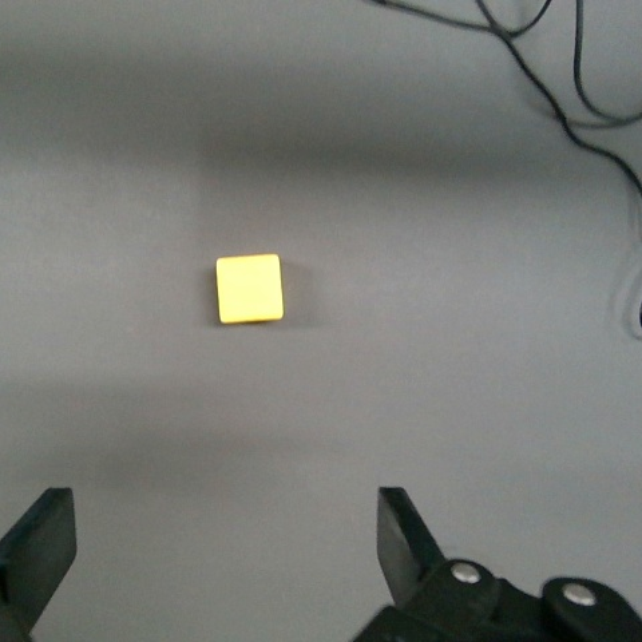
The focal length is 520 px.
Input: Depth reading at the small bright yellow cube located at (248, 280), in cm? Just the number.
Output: 40.4
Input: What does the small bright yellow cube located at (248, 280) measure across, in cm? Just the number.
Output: 4.9
